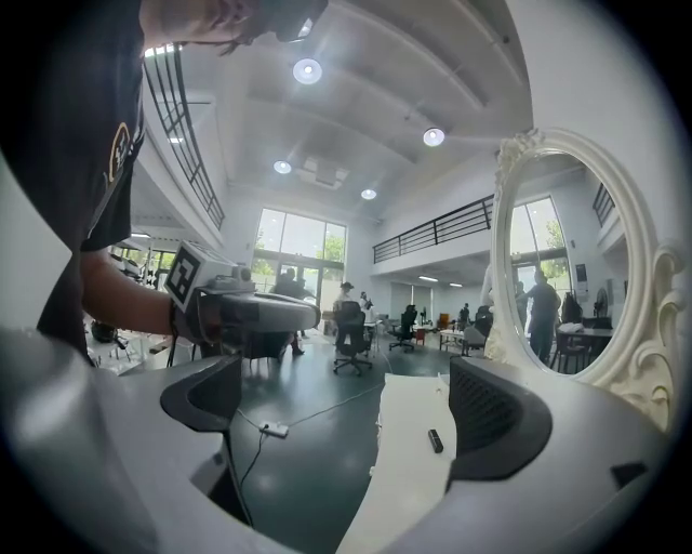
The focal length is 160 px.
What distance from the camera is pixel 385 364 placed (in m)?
2.75

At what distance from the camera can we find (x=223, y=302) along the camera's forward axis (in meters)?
0.16

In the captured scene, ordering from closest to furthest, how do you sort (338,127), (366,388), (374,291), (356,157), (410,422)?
(410,422) < (366,388) < (338,127) < (356,157) < (374,291)

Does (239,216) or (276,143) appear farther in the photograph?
(239,216)

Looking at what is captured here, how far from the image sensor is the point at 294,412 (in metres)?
1.26

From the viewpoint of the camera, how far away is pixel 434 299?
18.951ft

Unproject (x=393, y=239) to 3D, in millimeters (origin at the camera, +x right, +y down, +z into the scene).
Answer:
(1698, -1273, 5497)

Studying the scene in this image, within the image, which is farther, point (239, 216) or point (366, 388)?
point (239, 216)

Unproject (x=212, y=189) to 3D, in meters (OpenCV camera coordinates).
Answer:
(-3.339, -2.179, 3.158)

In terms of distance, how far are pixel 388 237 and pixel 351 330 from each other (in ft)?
14.18

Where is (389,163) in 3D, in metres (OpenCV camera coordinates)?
(1.304, -3.235, 4.067)

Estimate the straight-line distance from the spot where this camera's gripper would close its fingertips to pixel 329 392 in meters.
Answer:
2.13

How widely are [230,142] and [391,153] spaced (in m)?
4.31

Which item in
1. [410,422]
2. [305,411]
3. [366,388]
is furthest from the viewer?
[366,388]

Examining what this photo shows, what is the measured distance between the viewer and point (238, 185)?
448.6cm

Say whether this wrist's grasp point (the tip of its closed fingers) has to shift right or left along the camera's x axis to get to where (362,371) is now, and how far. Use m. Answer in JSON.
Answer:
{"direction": "right", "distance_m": 0.302}

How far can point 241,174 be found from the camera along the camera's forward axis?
4.16 m

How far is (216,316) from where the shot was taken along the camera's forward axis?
158 millimetres

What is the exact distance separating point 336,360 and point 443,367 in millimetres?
1940

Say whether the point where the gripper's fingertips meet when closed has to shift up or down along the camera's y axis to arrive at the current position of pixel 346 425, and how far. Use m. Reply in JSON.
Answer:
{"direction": "down", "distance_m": 1.278}

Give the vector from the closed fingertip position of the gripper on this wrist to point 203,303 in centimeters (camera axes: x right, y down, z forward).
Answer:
(-15.4, -2.1, 4.5)

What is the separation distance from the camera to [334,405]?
1.47 metres

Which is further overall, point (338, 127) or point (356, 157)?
point (356, 157)

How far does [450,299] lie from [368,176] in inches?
198.93

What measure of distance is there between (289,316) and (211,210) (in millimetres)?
5114

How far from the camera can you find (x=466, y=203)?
3330 mm

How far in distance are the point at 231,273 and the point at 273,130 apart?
482.5 cm
